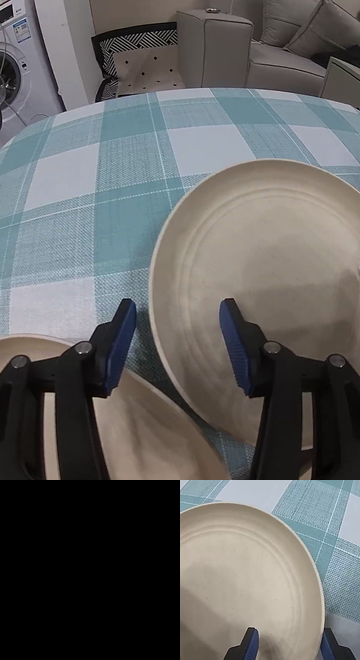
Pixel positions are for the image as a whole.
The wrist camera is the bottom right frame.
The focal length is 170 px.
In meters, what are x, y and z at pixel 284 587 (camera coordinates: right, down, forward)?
(0.012, 0.015, 0.142)

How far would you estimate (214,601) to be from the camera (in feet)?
0.482

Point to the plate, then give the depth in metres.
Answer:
(230,598), 0.147 metres

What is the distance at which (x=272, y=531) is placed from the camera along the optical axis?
148 millimetres

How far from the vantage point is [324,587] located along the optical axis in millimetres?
147

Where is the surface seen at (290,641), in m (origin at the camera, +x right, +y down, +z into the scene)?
(0.015, 0.055, 0.124)

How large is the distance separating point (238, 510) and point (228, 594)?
7.8cm

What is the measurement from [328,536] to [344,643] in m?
0.104

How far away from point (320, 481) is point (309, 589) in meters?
0.149

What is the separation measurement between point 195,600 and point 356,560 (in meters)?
0.159

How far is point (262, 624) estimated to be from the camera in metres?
0.136

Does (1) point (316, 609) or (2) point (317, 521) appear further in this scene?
(2) point (317, 521)

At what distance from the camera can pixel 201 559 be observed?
16.2 centimetres

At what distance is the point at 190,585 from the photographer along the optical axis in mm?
154

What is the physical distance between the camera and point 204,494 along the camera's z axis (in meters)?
0.200

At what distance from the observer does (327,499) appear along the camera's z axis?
0.600 ft

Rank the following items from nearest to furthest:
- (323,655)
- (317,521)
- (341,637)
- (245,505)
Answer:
1. (323,655)
2. (341,637)
3. (245,505)
4. (317,521)

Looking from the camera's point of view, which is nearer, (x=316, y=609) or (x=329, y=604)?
(x=316, y=609)
